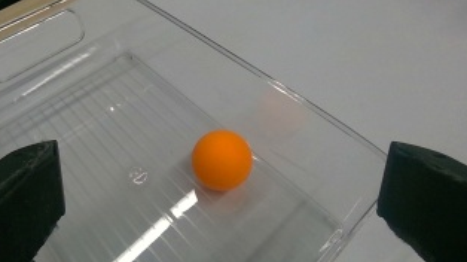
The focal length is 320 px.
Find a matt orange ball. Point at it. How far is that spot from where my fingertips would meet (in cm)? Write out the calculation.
Where the fingertips would meet: pixel (219, 152), depth ≈ 11.4 cm
Matt orange ball: pixel (220, 160), depth ≈ 20.2 cm
Ahead = object depth - fingertip depth = 20.2 - 11.4 = 8.8 cm
Right of the fingertips ≈ 0.8 cm
Down from the fingertips ≈ 1.0 cm
Distance = √(ahead² + right² + down²) = √(8.8² + 0.8² + 1.0²) = 8.9 cm
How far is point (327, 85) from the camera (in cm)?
29.0
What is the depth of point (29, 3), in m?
0.435
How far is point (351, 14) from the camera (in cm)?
34.8
